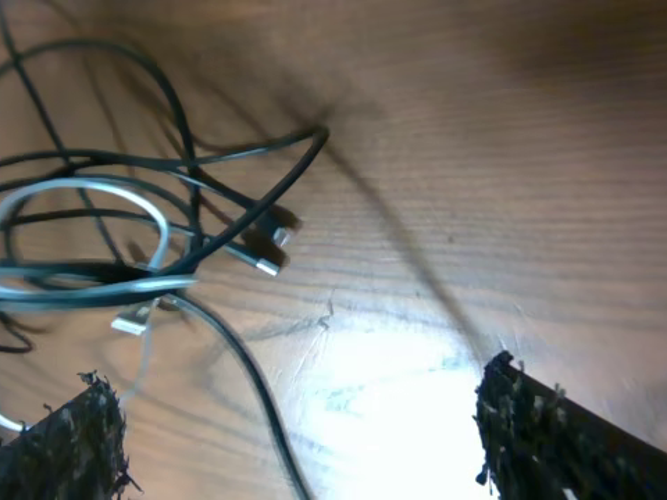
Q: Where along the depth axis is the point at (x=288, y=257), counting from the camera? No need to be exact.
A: 26 cm.
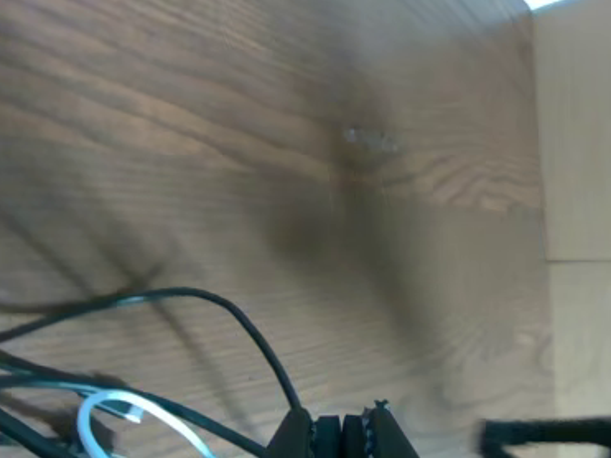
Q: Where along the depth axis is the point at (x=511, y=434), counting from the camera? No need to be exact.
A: 25 cm.
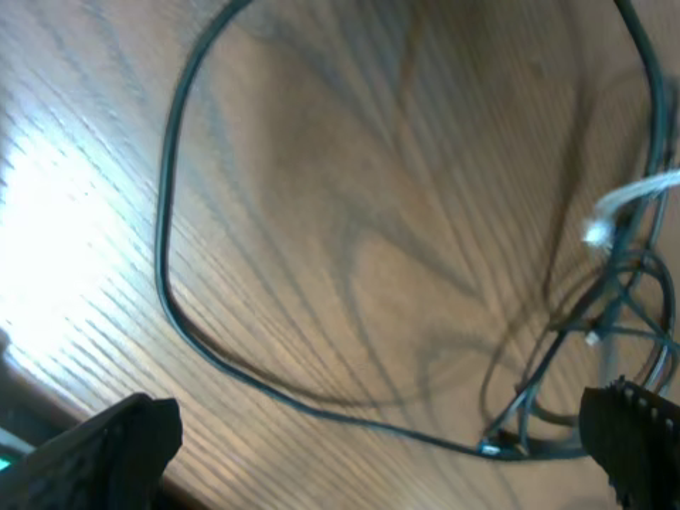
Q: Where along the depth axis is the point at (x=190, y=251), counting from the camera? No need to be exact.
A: 22 cm.
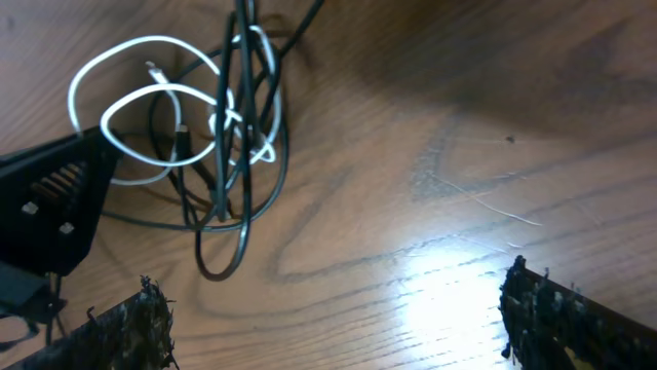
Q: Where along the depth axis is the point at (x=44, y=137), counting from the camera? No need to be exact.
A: 37 cm.
